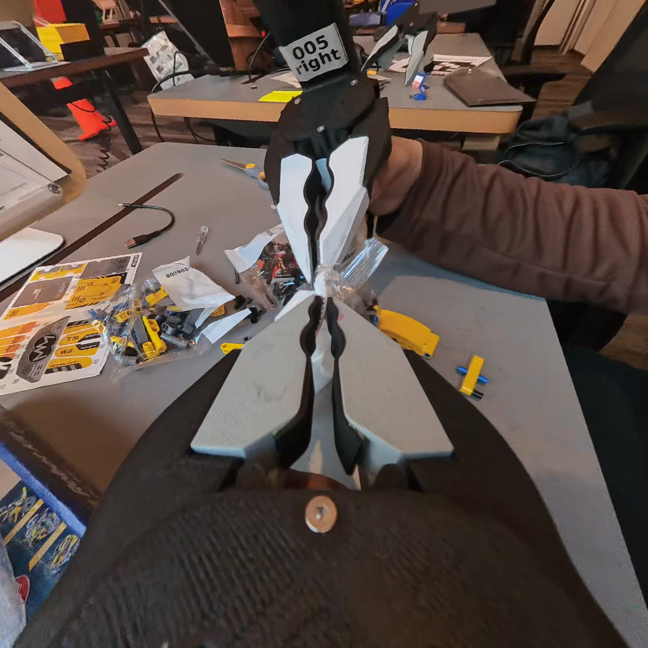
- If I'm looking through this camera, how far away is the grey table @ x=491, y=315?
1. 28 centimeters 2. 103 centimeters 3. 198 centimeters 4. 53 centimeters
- 1. 28 centimeters
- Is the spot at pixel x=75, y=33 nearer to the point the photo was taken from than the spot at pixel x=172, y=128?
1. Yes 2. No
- 1. Yes
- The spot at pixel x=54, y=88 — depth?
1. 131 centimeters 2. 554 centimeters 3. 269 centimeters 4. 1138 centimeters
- 1. 131 centimeters
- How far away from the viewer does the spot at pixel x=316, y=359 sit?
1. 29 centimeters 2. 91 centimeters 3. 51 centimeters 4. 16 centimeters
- 4. 16 centimeters
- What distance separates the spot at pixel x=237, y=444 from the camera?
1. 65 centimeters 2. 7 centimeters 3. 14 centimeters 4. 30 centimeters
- 2. 7 centimeters
